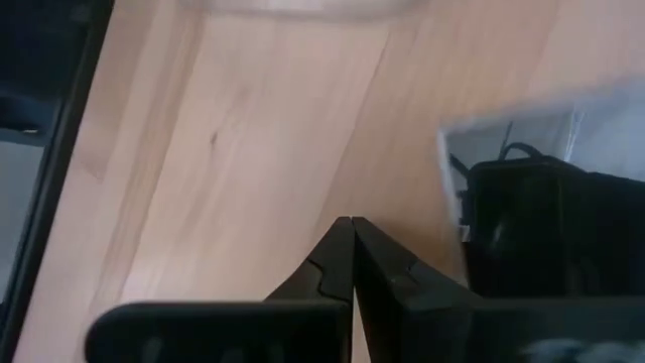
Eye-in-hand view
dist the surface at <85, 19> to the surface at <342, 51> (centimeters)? It's about 18.9 cm.
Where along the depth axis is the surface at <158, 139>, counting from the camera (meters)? Depth: 0.168 m.
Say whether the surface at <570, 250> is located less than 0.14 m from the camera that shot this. yes
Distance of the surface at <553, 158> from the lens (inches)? Maybe 3.4 in.
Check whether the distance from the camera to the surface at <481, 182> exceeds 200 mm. no
